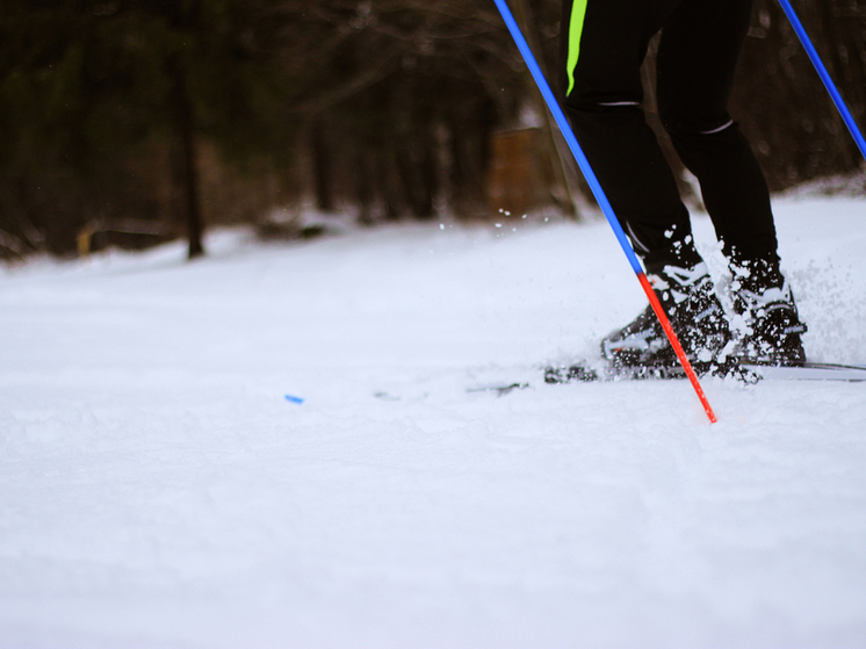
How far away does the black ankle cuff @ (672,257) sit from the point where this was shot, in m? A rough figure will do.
1.81

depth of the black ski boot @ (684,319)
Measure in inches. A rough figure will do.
72

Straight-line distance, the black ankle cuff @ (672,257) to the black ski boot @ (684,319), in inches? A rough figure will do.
6

